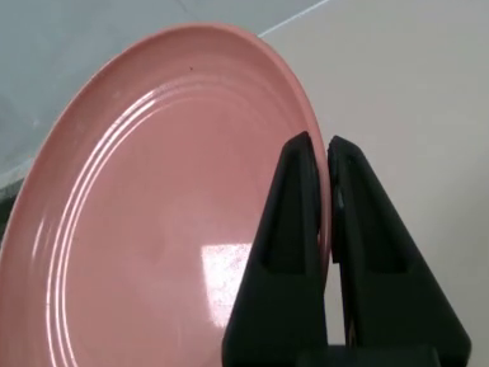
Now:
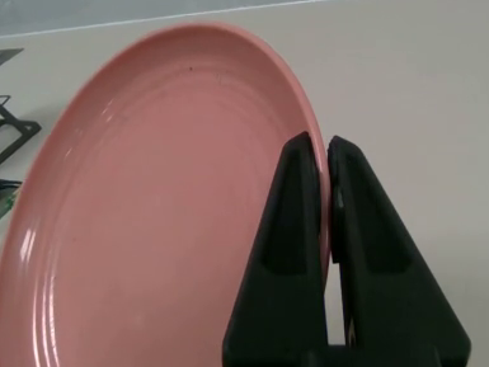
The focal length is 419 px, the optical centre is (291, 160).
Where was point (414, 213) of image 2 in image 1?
[457, 270]
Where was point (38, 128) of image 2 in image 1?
hidden
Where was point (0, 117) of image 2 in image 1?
hidden
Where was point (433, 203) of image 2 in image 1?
[477, 250]
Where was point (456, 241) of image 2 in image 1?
out of view
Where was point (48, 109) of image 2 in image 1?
hidden
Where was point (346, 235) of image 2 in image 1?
on the gripper
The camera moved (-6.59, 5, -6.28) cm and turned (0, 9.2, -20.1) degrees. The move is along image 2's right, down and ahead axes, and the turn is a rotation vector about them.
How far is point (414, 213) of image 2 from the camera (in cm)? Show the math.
Match in image 1: (457, 270)
Lens distortion: small
With the camera's turn undone = (457, 270) rotated by (0, -9.2, 20.1) degrees = (339, 302)
Disparity in y = 302 − 213 = 89 px
Pixels from centre = 302 − 160 = 142 px
Depth = (focal length × move down − pixels from centre × move ahead) / disparity = (419 × 5 − 142 × (-6.28)) / 89 = (2095 − (-891.76)) / 89 = 2986.76 / 89 = 33.6 cm
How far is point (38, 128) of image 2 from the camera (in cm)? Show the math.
Match in image 1: hidden, so can't triangulate
Estimated depth ≈ 64.9 cm
